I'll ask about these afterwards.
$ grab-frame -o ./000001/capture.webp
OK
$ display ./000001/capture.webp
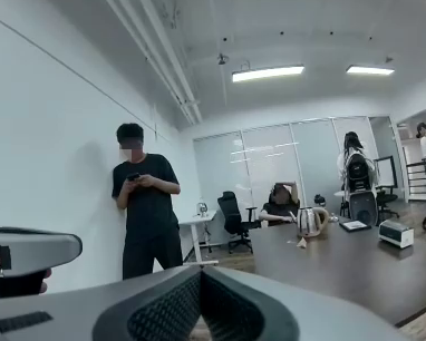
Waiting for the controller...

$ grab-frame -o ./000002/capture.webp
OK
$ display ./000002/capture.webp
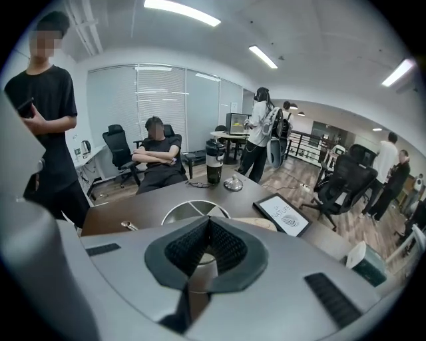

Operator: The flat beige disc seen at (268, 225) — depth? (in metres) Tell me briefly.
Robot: Approximately 0.13 m.
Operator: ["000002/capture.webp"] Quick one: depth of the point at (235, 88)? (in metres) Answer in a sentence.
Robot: That's 2.91 m.
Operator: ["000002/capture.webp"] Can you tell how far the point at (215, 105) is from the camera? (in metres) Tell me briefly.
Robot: Somewhere near 2.75 m.
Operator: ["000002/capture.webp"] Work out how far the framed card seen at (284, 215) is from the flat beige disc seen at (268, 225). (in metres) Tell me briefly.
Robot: Roughly 0.27 m.
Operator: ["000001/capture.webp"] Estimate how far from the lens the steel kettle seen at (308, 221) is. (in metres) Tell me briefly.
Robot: Roughly 0.96 m from the viewpoint.
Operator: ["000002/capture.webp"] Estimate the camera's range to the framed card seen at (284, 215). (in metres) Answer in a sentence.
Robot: I'd say 0.31 m.
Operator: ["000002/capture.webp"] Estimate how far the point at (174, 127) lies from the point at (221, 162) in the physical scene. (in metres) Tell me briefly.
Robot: Somewhere around 2.34 m.
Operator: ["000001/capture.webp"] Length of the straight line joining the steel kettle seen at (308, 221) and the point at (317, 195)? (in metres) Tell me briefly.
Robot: Roughly 0.44 m.
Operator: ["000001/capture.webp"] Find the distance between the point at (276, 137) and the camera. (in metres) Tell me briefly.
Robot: Close to 3.63 m.
